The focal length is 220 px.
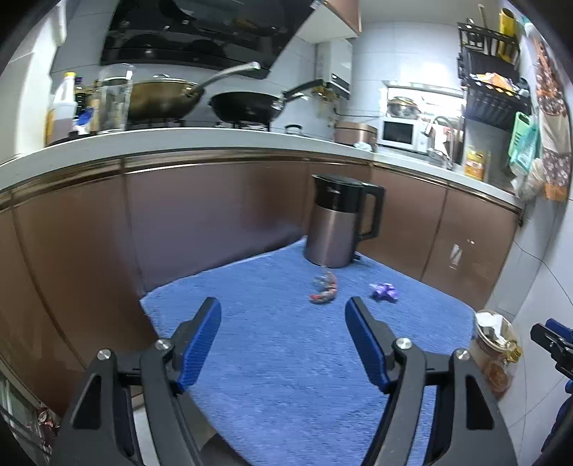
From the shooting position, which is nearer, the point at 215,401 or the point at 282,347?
the point at 215,401

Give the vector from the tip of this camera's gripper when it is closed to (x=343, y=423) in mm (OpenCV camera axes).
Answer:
(80, 205, 77)

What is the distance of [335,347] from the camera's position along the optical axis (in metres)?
0.343

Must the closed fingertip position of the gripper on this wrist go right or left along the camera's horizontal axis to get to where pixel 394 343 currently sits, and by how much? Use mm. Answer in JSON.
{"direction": "right", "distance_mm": 45}

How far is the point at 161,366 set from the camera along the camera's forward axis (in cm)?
6.0

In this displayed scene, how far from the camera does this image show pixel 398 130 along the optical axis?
4.405 feet

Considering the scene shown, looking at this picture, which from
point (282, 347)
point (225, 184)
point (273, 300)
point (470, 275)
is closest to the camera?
point (282, 347)

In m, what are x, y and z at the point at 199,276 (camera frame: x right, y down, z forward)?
(-0.199, 0.084, 0.493)

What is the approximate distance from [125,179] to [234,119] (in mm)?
567

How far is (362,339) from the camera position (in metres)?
0.089

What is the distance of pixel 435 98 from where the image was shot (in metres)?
1.138

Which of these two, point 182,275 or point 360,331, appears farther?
point 182,275

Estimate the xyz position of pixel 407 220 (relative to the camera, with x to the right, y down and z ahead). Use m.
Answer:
(0.666, -0.110, 1.050)

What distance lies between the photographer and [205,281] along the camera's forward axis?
481 mm

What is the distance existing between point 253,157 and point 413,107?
58.99 inches

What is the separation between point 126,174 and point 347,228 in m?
0.532

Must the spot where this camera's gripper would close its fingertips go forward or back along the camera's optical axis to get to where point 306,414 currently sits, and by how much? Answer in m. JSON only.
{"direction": "forward", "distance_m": 0.094}

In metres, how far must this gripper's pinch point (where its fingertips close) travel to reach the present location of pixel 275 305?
0.323

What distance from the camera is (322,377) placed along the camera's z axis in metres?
0.284

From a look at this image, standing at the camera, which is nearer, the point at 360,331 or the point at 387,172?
the point at 360,331

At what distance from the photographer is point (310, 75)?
49.54 inches

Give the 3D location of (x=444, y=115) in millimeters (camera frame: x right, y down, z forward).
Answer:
(1231, -955, 1129)

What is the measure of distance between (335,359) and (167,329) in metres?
0.298

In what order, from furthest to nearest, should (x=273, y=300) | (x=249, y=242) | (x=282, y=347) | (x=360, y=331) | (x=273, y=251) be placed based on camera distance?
(x=273, y=251) → (x=249, y=242) → (x=273, y=300) → (x=282, y=347) → (x=360, y=331)

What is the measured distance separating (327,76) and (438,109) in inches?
35.65

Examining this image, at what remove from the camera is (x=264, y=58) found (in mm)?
854

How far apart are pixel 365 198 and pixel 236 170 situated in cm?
34.7
